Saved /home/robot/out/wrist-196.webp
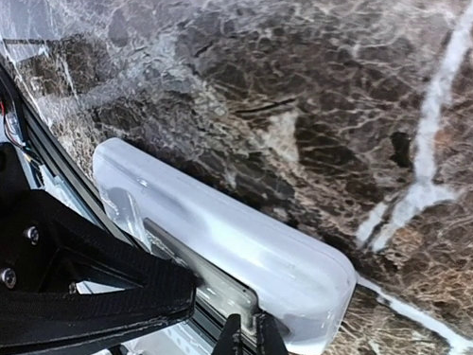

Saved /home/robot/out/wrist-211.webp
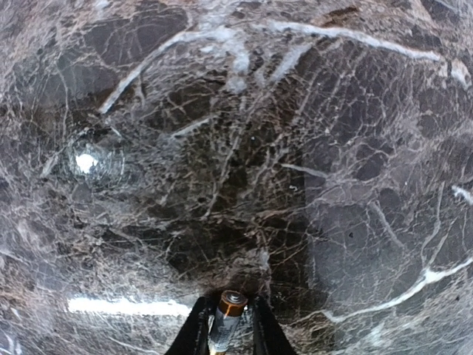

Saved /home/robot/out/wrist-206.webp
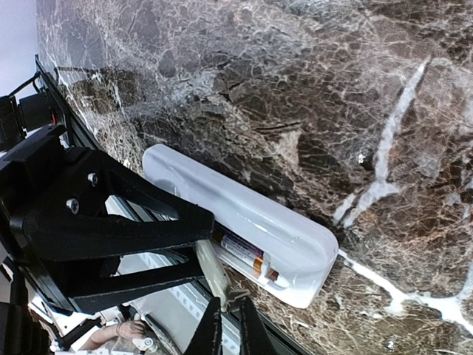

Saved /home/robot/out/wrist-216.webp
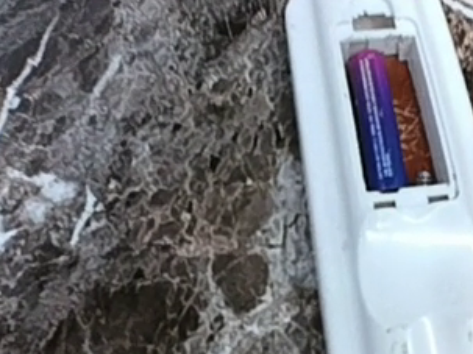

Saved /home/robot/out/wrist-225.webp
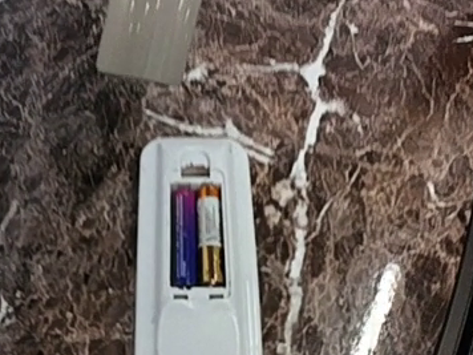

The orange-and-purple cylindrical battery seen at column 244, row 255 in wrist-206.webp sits 12.0 centimeters from the camera.
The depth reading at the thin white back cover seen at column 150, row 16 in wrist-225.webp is 11.2 centimeters.
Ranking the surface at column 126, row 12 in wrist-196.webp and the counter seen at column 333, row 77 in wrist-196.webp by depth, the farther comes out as the surface at column 126, row 12 in wrist-196.webp.
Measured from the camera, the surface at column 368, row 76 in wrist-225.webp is 26.6 centimeters away.
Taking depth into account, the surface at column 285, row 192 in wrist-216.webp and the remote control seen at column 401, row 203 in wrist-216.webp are 3.8 centimeters apart.
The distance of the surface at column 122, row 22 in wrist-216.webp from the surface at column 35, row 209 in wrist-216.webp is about 7.1 centimeters.
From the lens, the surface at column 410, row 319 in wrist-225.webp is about 19.2 centimeters away.
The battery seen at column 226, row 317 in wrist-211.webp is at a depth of 7.6 centimeters.
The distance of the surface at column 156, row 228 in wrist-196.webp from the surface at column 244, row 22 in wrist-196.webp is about 8.0 centimeters.
